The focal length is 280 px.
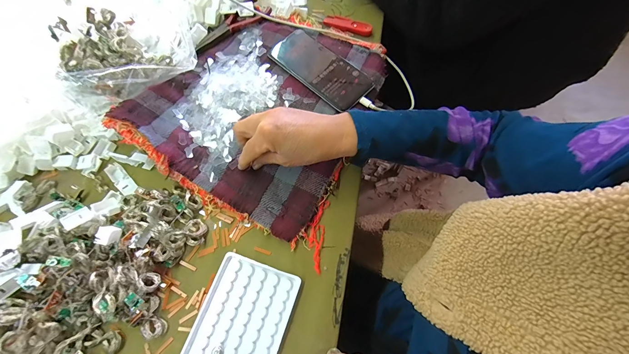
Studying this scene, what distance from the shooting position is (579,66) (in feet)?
1.783

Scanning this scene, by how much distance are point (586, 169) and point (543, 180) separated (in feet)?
0.104

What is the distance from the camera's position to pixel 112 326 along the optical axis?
30.0cm

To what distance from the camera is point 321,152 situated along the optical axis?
0.309 m

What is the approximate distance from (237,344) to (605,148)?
371 millimetres

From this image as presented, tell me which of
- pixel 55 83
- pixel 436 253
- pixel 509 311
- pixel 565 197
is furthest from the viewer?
pixel 55 83

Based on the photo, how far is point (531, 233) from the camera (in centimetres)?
19.7

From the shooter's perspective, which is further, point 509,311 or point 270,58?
point 270,58

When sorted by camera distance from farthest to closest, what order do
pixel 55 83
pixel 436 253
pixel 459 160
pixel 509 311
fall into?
1. pixel 55 83
2. pixel 459 160
3. pixel 436 253
4. pixel 509 311

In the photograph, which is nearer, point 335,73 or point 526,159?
point 526,159

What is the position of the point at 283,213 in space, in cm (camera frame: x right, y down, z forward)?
(-3.7, 4.4, 33.3)

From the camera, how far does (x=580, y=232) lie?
0.172 metres

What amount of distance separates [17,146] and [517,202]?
21.98 inches

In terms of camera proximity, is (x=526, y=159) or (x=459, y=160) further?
(x=459, y=160)

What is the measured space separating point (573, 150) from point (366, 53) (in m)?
0.300

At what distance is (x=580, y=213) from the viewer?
172mm

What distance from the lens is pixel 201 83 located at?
404 mm

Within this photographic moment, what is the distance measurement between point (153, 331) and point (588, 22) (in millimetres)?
801

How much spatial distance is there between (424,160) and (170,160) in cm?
31.2

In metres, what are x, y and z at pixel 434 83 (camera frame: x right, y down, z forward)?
(0.256, -0.200, 0.591)

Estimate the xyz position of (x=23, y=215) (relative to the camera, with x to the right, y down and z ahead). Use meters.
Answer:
(-0.357, 0.047, 0.340)

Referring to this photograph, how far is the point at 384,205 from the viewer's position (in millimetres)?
1149

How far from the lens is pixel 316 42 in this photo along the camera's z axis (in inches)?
17.25
